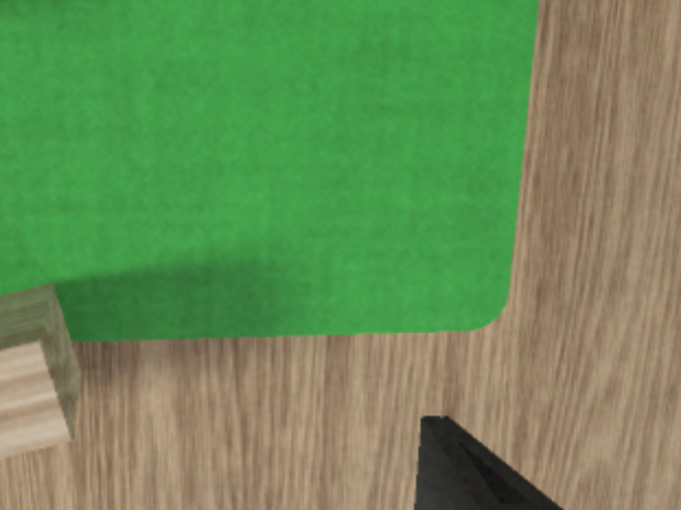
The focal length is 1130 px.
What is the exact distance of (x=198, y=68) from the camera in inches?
10.88

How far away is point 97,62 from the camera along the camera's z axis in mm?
272

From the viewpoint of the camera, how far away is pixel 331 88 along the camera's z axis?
0.931 ft

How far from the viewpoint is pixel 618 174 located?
30.4 cm

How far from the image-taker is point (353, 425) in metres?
0.315

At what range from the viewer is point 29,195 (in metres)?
0.279
